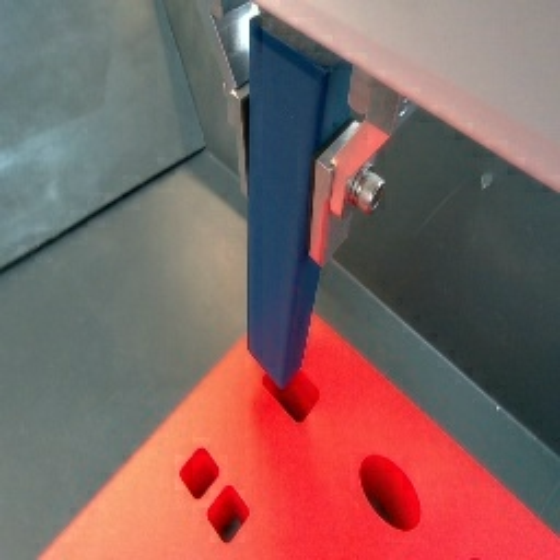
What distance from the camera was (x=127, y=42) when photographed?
0.421 meters

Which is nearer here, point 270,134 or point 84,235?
point 270,134

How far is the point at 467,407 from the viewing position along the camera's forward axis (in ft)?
0.913

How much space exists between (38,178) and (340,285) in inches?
13.05

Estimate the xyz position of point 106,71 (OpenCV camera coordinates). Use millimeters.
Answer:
(-201, -188, 406)

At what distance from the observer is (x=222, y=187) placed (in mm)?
423

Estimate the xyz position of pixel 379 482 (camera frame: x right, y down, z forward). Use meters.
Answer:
(0.068, 0.097, 0.217)

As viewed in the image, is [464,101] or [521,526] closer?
[464,101]

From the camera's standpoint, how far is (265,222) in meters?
0.148

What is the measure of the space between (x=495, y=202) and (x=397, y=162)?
0.078m

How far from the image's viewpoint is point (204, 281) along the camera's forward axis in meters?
0.343

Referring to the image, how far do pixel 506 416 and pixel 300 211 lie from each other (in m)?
0.252

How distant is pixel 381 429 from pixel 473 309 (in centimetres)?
12.6

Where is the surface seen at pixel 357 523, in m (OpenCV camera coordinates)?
(0.047, 0.102, 0.188)

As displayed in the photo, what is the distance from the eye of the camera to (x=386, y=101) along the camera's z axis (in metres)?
0.093

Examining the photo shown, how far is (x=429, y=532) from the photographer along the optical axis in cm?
18.7

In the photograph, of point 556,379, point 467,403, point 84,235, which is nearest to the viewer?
point 556,379

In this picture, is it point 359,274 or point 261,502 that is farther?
point 359,274

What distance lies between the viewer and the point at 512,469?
254 mm

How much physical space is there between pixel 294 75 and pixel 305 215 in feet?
0.131

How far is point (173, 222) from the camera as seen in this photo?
15.26 inches

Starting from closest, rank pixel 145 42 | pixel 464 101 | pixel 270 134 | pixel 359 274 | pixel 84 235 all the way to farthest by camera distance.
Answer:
pixel 464 101, pixel 270 134, pixel 359 274, pixel 84 235, pixel 145 42

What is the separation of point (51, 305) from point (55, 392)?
0.077 metres
